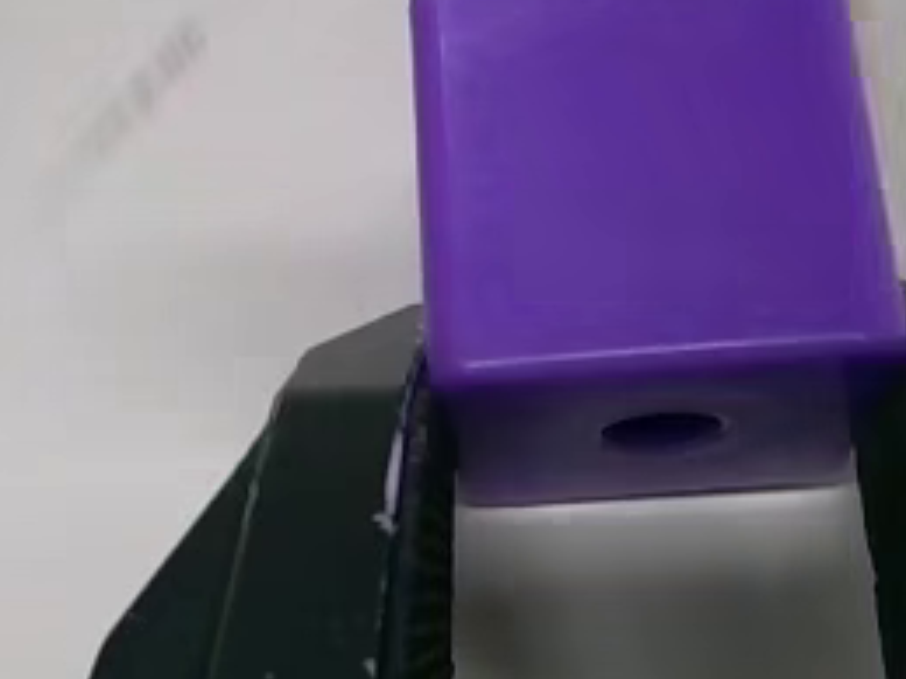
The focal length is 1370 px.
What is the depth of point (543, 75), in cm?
8.5
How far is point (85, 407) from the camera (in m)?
0.10
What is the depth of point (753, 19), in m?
0.09
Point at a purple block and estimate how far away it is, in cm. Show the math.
Location: (648, 215)
Edges: (422, 246), (882, 210)
Span in the image = √((882 − 422)² + (246 − 210)²) = 461 px
True span ≈ 2.7 cm
Distance = focal length × true span / span in the image = 1370 × 2.7 / 461 = 8.0 cm
